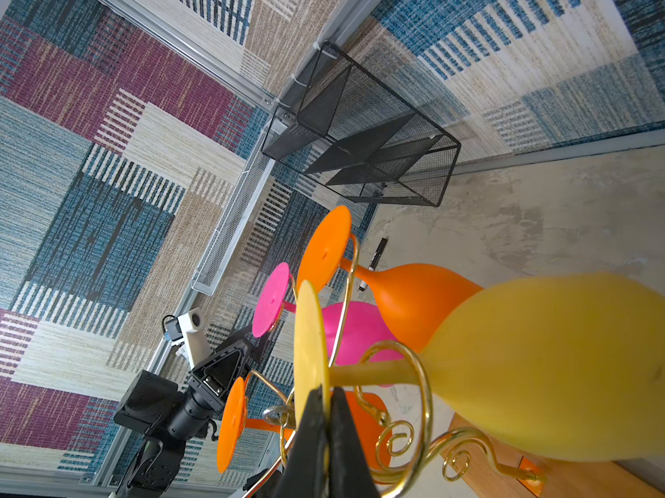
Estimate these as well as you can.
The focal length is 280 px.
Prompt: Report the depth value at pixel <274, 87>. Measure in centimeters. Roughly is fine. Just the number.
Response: 70

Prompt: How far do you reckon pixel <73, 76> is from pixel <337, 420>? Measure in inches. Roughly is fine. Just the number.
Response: 35

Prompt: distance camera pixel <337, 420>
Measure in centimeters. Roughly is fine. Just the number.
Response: 8

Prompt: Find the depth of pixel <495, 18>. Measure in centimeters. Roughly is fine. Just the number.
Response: 35

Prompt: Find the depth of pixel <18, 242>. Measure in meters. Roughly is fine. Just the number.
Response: 0.60

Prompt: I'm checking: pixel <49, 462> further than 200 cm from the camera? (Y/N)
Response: N

